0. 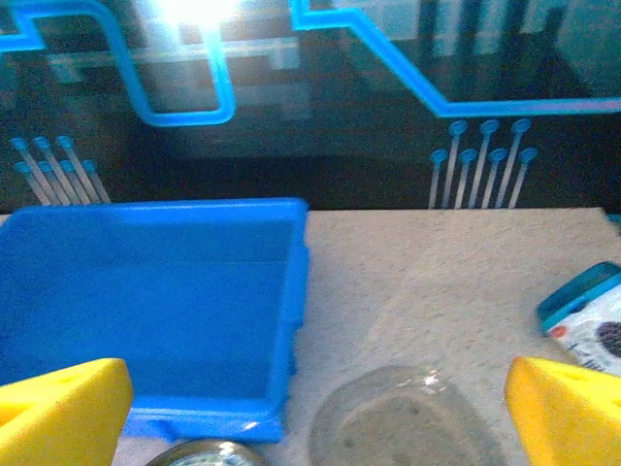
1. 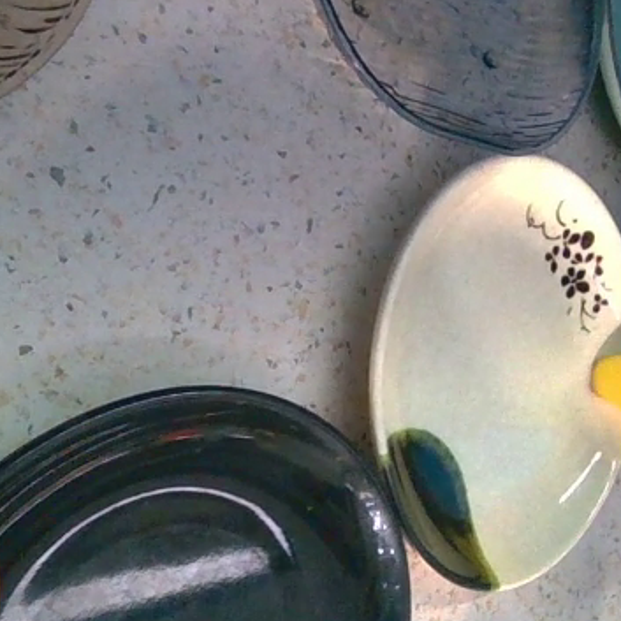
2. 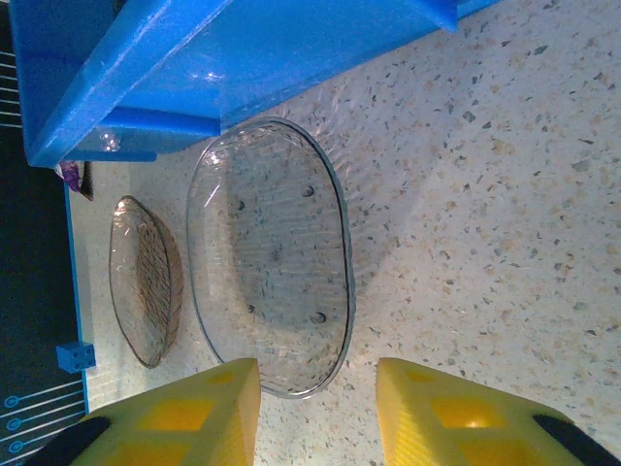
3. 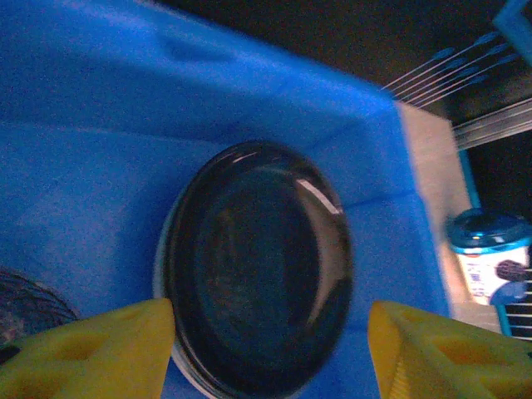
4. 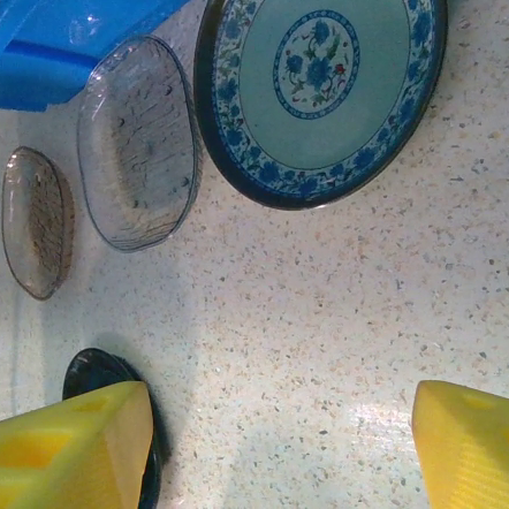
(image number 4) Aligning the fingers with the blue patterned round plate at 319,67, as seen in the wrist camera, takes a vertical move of 5 centimeters up.
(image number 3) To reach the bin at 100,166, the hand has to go left.
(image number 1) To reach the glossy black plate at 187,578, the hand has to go left.
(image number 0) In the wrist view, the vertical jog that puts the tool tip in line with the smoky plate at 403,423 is 22 centimeters down.
